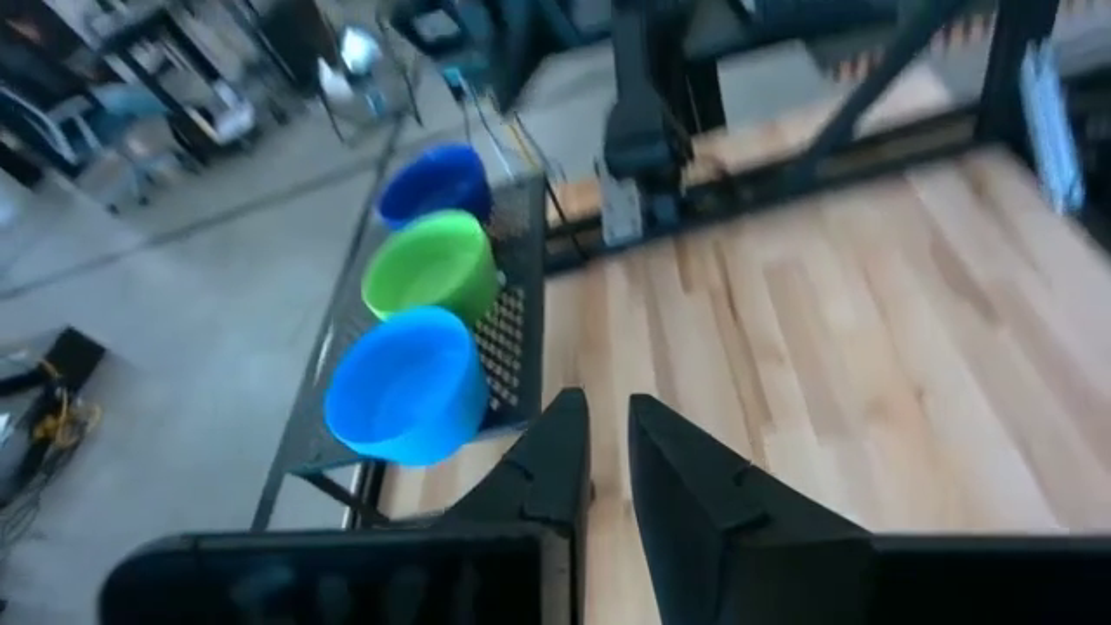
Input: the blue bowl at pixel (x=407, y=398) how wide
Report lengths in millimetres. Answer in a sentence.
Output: Measured across, the blue bowl at pixel (x=407, y=398) comes to 126 mm.
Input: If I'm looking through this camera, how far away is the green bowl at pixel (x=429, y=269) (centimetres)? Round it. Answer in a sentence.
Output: The green bowl at pixel (x=429, y=269) sits 56 cm from the camera.
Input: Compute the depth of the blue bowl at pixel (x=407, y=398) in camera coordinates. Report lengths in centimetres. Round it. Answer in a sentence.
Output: The blue bowl at pixel (x=407, y=398) appears at a camera distance of 46 cm.
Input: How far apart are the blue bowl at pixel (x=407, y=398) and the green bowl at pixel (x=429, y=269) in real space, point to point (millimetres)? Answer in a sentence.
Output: Between the blue bowl at pixel (x=407, y=398) and the green bowl at pixel (x=429, y=269), the distance is 147 mm.
